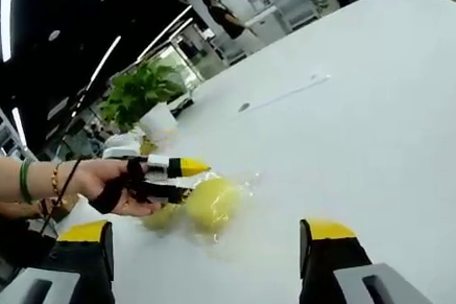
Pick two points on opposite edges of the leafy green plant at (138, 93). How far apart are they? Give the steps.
Physical size ≈ 18.4 cm
Endpoints: (125, 73), (150, 110)
Size in the image = √((150 - 125)² + (110 - 73)²) = 45 px
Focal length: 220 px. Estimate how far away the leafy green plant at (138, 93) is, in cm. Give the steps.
Depth = focal length · physical size / size in the image = 220 · 18.4 / 45 = 90.0 cm
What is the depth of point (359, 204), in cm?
17.9
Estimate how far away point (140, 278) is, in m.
0.301
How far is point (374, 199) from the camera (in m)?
0.169
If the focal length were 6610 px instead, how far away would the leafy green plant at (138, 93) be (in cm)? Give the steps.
Depth = focal length · physical size / size in the image = 6610 · 18.4 / 45 = 2702.8 cm
